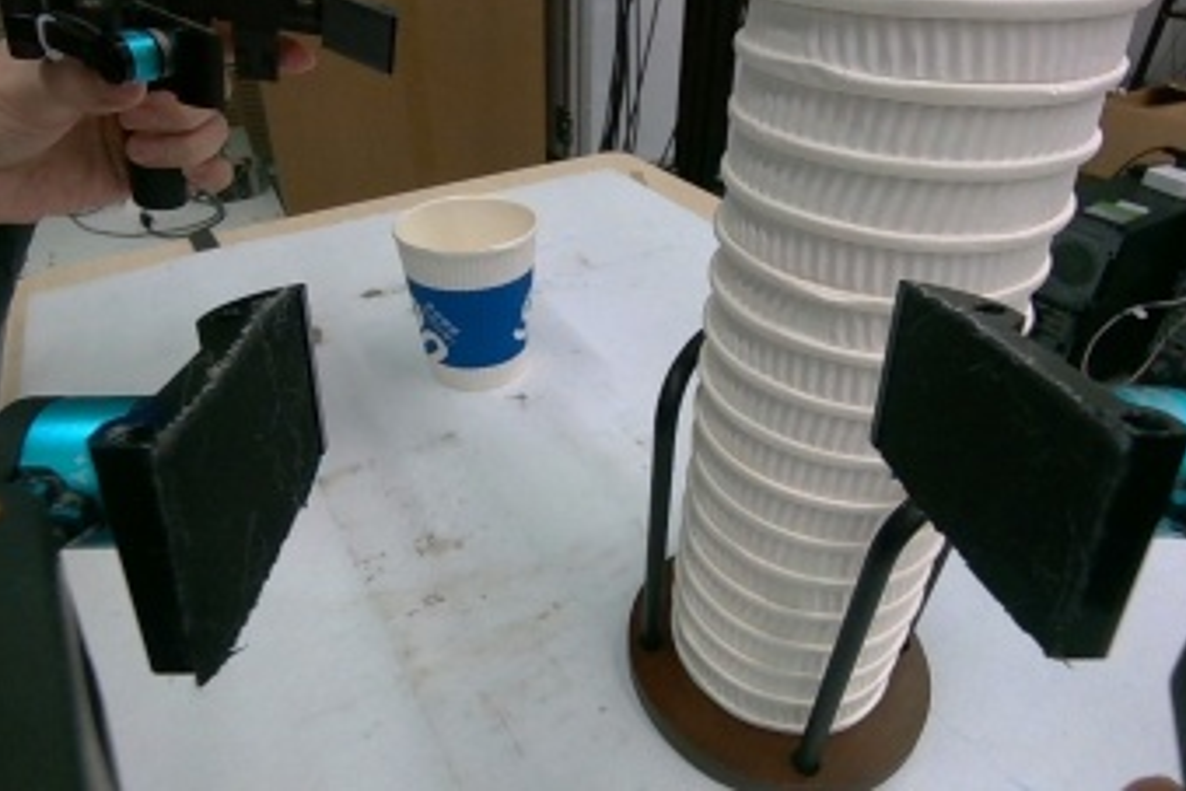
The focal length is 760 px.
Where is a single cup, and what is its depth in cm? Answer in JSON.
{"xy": [470, 288], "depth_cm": 39.3}
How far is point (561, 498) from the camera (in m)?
0.362
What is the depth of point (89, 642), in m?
0.300
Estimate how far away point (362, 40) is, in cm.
31.3
